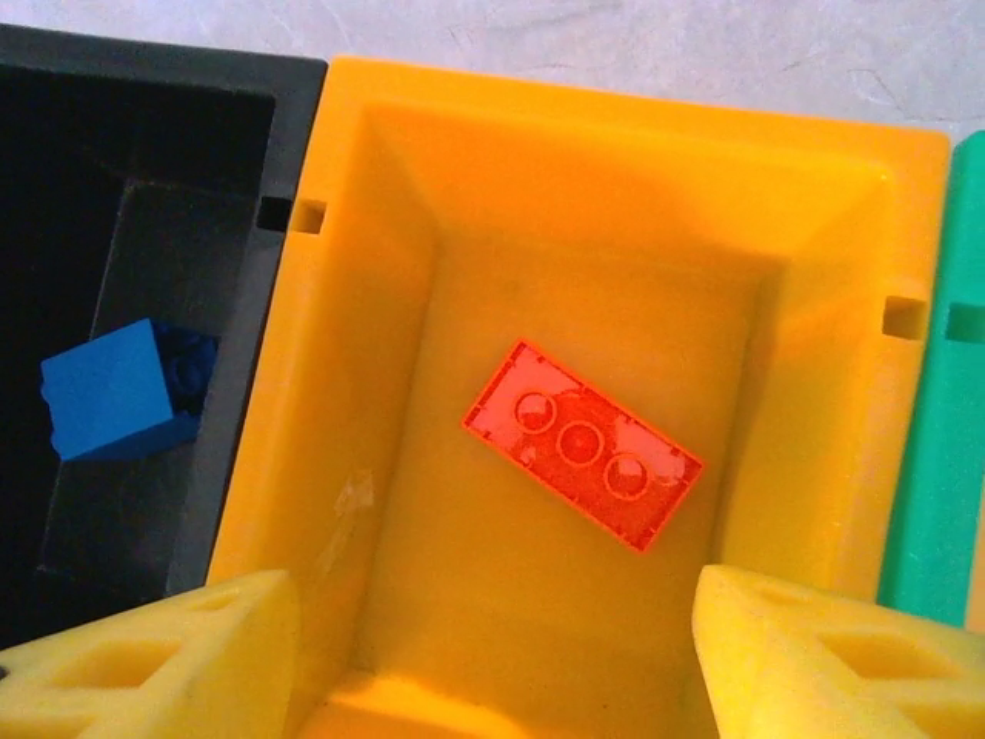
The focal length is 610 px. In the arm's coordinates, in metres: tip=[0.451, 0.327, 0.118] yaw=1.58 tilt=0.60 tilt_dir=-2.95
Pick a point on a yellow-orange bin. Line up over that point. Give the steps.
Yellow-orange bin: pixel (617, 170)
Where the gripper would land: (531, 526)
Offset right in the picture ≈ 0.024 m
Offset up in the picture ≈ 0.082 m
Picture right, in the arm's axes = (cos(yaw), sin(yaw)) = (cos(1.58), sin(1.58)) = (-0.009, 1.000)
Picture up, in the arm's axes = (-sin(yaw), cos(yaw)) = (-1.000, -0.009)
Move = offset right × picture right + offset up × picture up = 0.024 × (-0.009, 1.000) + 0.082 × (-1.000, -0.009) = (-0.082, 0.023) m
New position = tip + move = (0.451, 0.327) + (-0.082, 0.023) = (0.369, 0.350) m
Distance to move = √((-0.082)² + 0.023²) = 0.085 m
Lined up before moving (within 0.02 m)? 0.085 ≥ 0.02, so no
